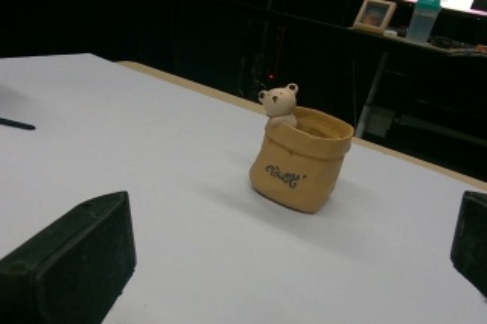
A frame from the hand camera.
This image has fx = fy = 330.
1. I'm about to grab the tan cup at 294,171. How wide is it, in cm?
About 7.2 centimeters.
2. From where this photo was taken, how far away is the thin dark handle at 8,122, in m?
About 0.357 meters.
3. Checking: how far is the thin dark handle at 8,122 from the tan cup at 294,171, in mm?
About 318 millimeters.
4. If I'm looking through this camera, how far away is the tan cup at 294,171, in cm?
About 28.7 centimeters.
